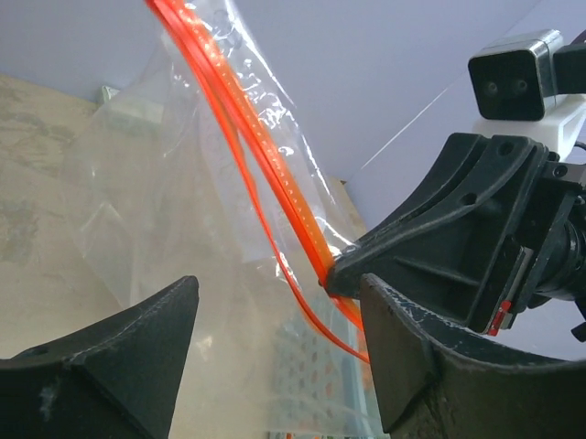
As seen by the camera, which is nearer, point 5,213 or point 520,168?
point 520,168

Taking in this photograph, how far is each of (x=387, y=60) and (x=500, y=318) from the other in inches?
26.56

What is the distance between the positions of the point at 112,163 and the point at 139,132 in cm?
7.7

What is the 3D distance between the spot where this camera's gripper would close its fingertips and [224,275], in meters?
0.374

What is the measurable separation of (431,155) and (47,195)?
0.787 metres

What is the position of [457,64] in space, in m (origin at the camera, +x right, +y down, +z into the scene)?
(0.370, -0.367, 0.817)

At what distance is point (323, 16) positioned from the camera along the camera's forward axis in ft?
1.950

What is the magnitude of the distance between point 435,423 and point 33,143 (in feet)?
1.754

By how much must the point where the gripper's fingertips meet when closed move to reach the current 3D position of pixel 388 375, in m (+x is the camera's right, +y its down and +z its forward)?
(0.035, 0.020, -0.045)

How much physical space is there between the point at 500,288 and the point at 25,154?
511 mm

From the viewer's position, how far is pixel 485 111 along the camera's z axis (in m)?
0.219

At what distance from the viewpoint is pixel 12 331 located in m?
0.313

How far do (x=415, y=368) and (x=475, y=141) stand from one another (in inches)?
6.01

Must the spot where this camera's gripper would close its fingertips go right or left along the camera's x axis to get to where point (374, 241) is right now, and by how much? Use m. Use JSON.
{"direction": "right", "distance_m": 0.045}

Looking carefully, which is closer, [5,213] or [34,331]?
[34,331]

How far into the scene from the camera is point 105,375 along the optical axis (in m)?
0.073

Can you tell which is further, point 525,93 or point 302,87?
point 302,87

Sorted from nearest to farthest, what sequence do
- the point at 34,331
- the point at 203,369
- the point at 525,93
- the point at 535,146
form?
the point at 535,146 → the point at 525,93 → the point at 34,331 → the point at 203,369

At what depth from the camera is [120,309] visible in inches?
15.25

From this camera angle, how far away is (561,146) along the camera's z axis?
189 mm

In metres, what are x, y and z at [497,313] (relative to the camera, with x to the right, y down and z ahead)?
(0.100, 0.045, 0.176)

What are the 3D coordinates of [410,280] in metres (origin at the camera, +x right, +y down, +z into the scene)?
(0.056, 0.029, 0.177)

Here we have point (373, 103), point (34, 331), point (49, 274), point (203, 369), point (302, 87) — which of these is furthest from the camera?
point (373, 103)

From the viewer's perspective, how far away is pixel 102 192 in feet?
1.520

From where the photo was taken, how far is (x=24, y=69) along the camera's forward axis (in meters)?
0.488

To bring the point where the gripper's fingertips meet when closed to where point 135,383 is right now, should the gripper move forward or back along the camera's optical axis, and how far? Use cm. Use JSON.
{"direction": "back", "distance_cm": 6.1}

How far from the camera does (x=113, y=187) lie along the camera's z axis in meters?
0.478
